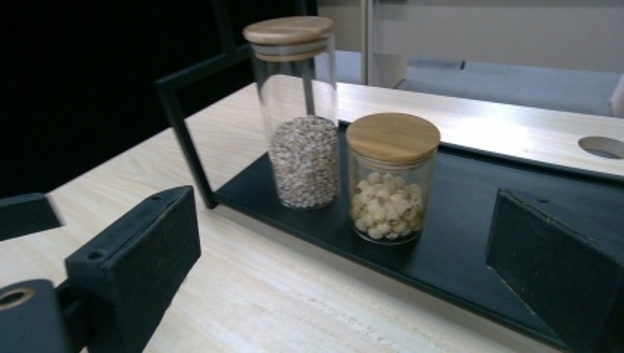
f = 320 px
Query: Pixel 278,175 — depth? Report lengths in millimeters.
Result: I'd estimate 333 mm.
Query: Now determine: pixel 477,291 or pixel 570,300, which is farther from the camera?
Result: Pixel 477,291 is farther.
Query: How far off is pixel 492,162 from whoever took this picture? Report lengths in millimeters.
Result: Approximately 378 mm.
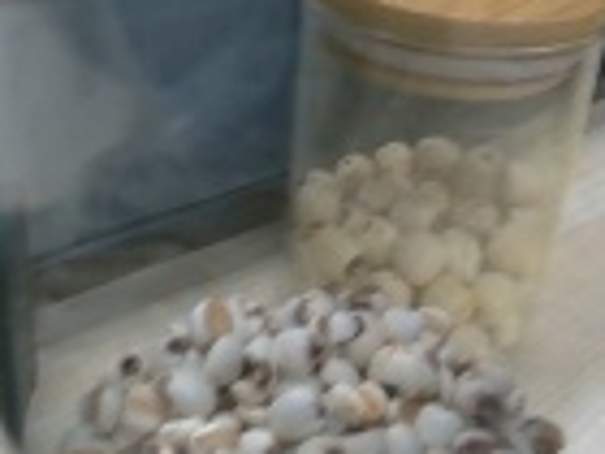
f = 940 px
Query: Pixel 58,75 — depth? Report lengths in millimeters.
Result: I'd estimate 61 mm.
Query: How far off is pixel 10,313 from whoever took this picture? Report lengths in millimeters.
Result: Approximately 72 mm.
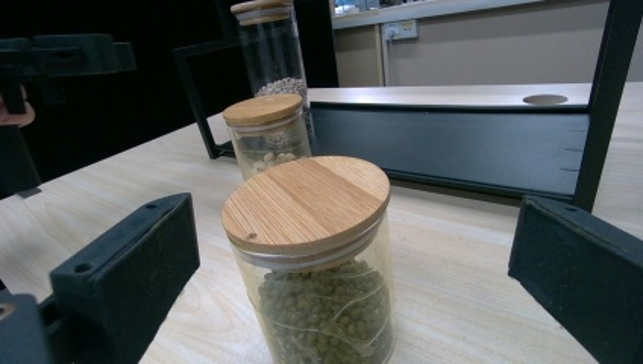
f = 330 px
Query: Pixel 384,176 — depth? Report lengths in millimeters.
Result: I'd estimate 146 mm.
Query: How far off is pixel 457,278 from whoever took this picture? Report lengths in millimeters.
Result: Approximately 206 mm.
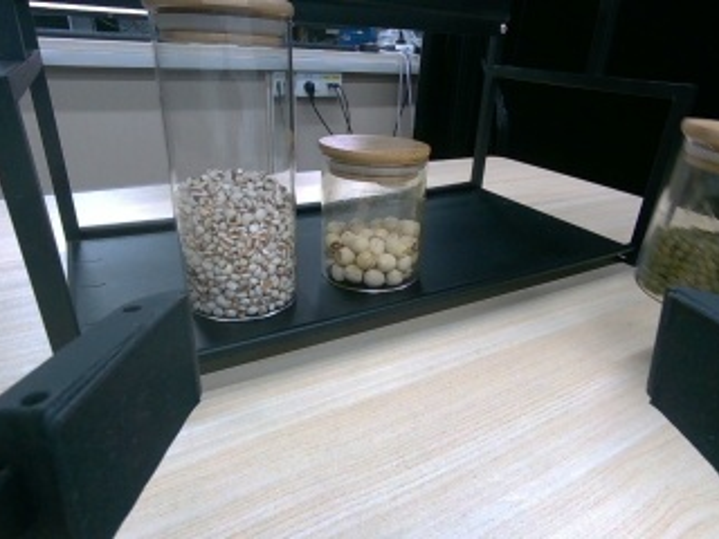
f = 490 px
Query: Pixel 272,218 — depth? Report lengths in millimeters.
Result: I'd estimate 275 mm.
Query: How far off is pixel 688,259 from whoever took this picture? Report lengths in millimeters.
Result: Approximately 255 mm.
